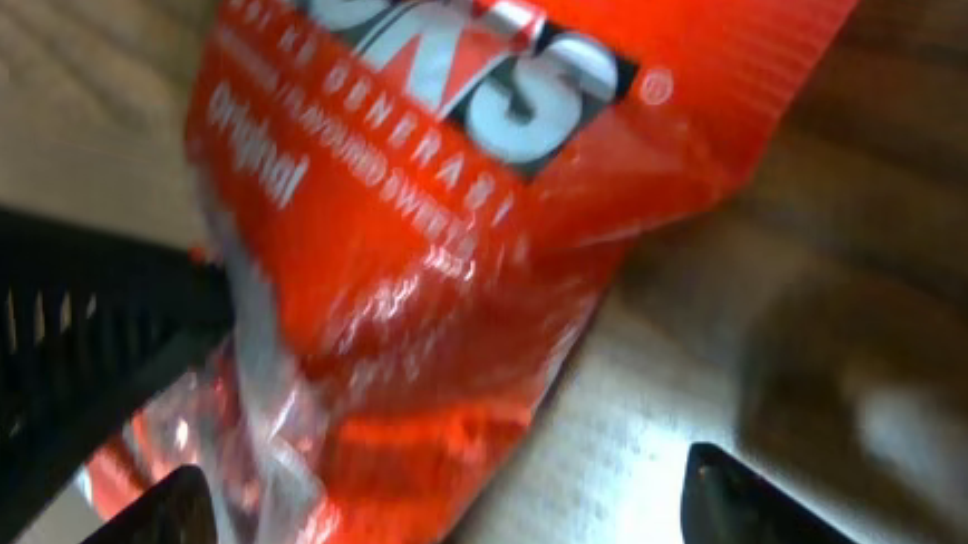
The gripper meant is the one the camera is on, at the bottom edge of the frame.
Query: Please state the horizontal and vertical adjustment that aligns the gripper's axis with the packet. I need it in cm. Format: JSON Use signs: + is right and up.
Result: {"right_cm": 1.2, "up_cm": 5.9}
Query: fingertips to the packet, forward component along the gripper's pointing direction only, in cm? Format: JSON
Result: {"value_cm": 2.2}
